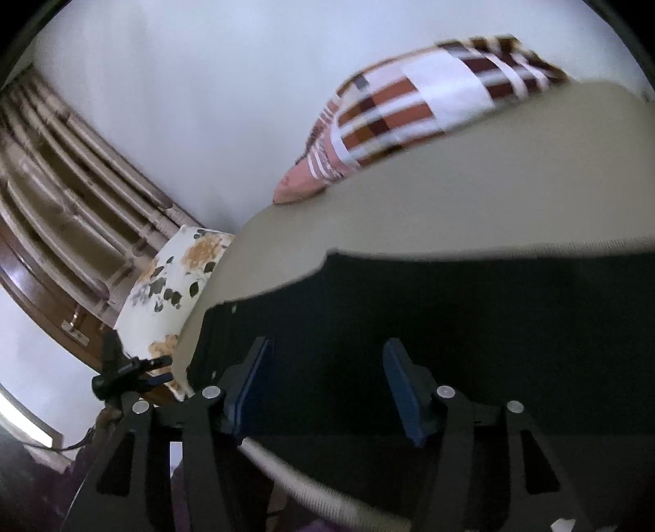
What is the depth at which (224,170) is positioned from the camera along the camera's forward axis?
836mm

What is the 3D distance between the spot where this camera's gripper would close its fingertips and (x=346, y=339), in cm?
9.4

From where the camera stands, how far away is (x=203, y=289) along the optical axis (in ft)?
2.446

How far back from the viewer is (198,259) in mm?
812

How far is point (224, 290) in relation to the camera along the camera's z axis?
58.7 centimetres

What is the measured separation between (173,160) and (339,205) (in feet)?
2.872

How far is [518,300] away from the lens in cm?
13.1

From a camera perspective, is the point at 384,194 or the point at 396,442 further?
the point at 384,194

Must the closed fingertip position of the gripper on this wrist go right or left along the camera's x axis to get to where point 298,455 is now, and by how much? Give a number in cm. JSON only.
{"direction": "left", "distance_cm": 2.4}

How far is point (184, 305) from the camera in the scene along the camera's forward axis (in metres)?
0.722

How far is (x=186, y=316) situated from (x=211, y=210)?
1.893 feet

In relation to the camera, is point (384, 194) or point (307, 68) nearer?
point (384, 194)

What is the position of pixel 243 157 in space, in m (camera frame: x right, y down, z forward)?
(-0.282, -0.412, 0.760)

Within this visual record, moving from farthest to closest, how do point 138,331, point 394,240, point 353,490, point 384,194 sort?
point 138,331
point 384,194
point 394,240
point 353,490

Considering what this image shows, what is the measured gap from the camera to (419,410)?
0.233 feet

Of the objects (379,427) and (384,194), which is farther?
(384,194)

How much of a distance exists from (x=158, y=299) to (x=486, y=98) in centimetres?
102.1

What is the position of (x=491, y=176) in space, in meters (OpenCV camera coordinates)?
(0.186, -0.114, 0.221)

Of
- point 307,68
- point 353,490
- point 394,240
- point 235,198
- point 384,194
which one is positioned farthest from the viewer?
point 235,198

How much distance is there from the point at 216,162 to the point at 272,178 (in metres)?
0.241

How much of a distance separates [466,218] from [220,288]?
588 millimetres

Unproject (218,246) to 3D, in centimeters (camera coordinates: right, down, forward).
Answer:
(-38.4, -11.3, 84.2)

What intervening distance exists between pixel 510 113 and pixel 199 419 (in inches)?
18.84

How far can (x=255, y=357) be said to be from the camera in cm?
10.0

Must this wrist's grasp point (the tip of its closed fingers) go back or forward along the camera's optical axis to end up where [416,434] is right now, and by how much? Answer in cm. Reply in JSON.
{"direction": "back", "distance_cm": 6.2}

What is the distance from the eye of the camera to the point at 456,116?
11.63 inches

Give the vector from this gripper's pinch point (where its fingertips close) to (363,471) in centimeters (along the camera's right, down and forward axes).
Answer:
(2.4, 9.4, 0.3)
